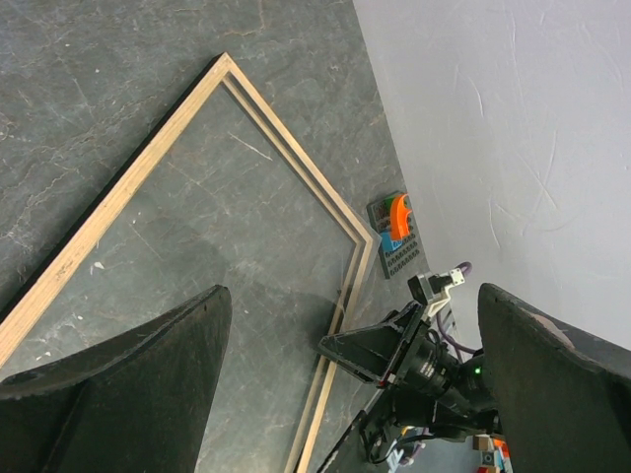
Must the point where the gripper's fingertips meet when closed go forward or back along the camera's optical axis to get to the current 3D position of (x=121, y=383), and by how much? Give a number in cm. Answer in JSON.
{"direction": "back", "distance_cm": 6.5}

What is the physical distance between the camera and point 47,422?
0.212 feet

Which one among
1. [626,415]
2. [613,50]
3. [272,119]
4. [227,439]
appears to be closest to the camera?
[626,415]

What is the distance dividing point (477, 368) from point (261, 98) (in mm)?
396

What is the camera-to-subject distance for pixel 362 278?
25.52 inches

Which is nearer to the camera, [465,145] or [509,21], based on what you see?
[509,21]

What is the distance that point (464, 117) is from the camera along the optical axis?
743mm

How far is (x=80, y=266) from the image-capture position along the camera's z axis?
346 millimetres

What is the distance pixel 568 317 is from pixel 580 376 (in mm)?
827

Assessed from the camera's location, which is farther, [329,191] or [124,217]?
[329,191]

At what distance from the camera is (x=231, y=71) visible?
48.3 cm

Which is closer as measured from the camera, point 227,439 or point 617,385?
point 617,385

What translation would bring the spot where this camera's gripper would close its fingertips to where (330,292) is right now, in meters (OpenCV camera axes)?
(0.009, 0.057, 0.437)

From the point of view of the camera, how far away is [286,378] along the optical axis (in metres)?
0.499

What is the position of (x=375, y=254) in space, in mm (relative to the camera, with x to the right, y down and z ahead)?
(98, 30, 688)

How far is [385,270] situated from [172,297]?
38.9 cm

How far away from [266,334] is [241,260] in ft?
0.291

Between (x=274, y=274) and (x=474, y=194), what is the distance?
1.512 ft

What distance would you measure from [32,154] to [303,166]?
12.22 inches

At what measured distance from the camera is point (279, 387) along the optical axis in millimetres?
488

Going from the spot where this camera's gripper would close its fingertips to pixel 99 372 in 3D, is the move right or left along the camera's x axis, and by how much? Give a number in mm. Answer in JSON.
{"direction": "left", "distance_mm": 51}

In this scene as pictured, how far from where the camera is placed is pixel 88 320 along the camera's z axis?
1.131 feet

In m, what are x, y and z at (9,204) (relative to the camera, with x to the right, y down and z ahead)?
(-0.212, -0.022, 0.317)

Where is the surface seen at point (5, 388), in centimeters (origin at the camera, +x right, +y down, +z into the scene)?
(-4.8, 2.4, 7.1)

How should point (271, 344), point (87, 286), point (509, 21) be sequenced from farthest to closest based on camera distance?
point (509, 21) > point (271, 344) > point (87, 286)

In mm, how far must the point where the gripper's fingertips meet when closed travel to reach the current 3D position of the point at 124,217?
291

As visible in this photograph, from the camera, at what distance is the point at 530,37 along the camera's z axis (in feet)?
2.117
